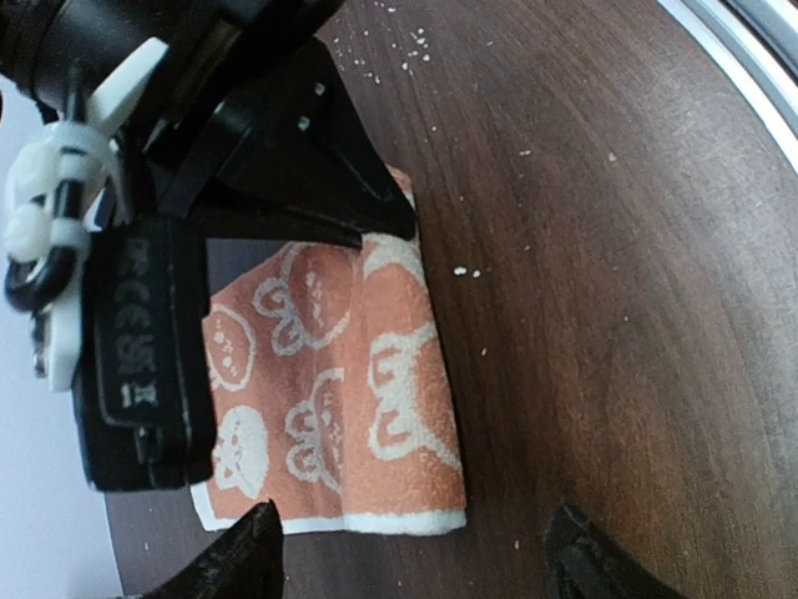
I'd like the distance from the camera to the cloth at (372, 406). 0.130 m
Test item: indicate whether the cloth is located left or right of the gripper. left
Tell me whether the cloth is above or below the gripper axis in the wrist view, and how far. 0.006 m up
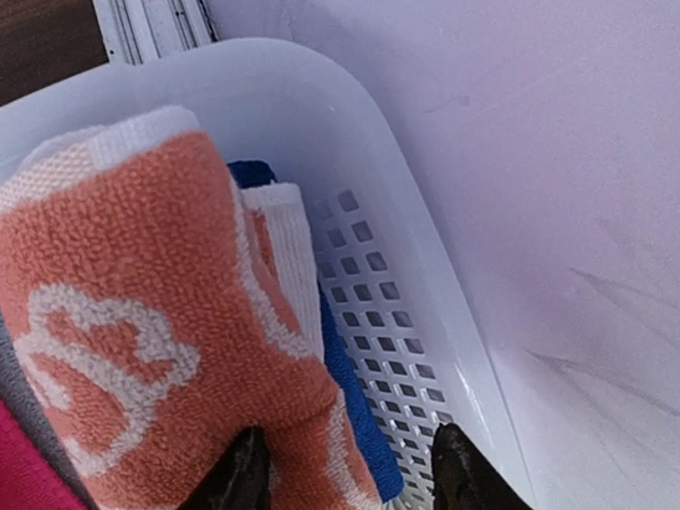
I'd like the distance from the camera to the cloth at (154, 329). 0.074 m
Test item: indicate whether the cloth at (154, 329) is located left or right of the gripper. left
Tell me whether the cloth at (154, 329) is above or below the gripper axis in the wrist view, and how far. 0.038 m up
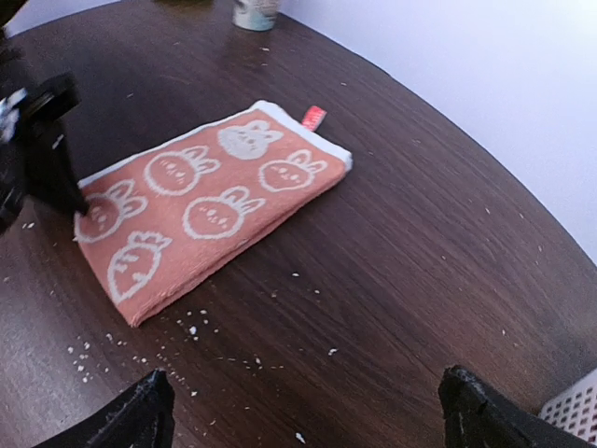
I'd like the distance from the camera to the bunny towel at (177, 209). 0.236 m
Test item: indicate whether the bunny towel is located left or right of the gripper. left
